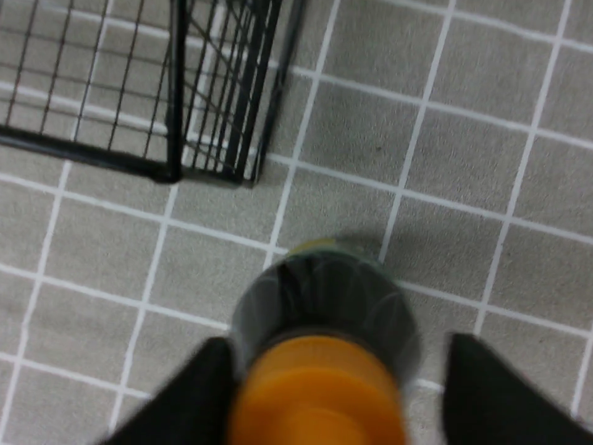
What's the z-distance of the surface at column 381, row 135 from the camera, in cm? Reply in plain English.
The camera is separated from the surface at column 381, row 135 by 25.0 cm.
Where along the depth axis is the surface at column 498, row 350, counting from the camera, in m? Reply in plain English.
Seen from the camera, the surface at column 498, row 350 lies at a depth of 0.246 m.
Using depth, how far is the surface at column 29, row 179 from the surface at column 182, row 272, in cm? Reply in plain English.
The surface at column 182, row 272 lies at a distance from the surface at column 29, row 179 of about 8.1 cm.
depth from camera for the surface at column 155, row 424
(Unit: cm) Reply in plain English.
From the viewpoint of this photo, the surface at column 155, row 424 is 8.2 cm away.
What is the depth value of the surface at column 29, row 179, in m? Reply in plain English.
Looking through the camera, the surface at column 29, row 179 is about 0.261 m away.
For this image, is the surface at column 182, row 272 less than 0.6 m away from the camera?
yes
